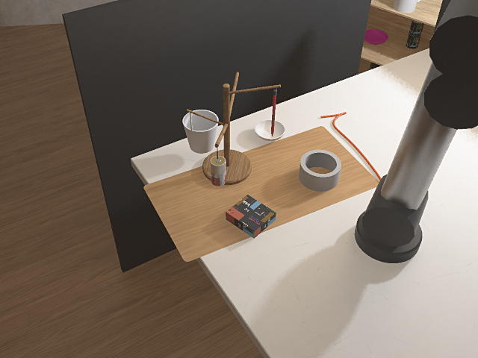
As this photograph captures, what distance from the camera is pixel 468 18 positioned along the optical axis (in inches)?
30.79

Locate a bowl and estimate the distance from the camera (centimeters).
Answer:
(265,130), 148.2 centimeters

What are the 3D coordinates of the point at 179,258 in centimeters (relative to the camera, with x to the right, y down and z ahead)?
(-24.2, 32.4, 225.1)

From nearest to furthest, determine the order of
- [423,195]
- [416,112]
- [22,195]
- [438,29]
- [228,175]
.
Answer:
[438,29]
[416,112]
[423,195]
[228,175]
[22,195]

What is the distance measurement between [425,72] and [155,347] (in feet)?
4.262

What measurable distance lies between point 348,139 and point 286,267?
45.3 cm

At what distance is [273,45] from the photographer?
187.9 centimetres

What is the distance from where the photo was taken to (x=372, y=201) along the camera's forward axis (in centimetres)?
112.7

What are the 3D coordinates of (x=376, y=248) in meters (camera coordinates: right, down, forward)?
(0.287, 0.146, 1.156)

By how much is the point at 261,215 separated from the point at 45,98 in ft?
7.141

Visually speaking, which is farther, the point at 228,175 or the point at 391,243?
the point at 228,175

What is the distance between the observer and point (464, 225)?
1.249 meters

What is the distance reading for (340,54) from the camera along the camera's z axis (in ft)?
6.867

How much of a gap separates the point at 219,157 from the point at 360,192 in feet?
1.203

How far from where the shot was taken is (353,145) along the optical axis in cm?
143.8

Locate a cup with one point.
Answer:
(203, 138)

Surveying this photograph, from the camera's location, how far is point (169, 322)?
6.686ft

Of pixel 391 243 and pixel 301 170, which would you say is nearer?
pixel 391 243

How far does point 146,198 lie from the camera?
2.007 meters
